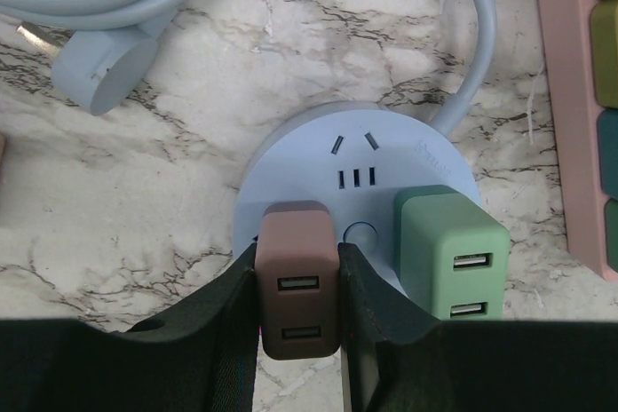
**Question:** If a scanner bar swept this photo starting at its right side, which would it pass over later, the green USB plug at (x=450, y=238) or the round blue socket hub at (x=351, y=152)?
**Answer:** The round blue socket hub

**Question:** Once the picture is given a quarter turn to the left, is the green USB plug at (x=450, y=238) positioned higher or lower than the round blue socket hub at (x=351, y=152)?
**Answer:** Higher

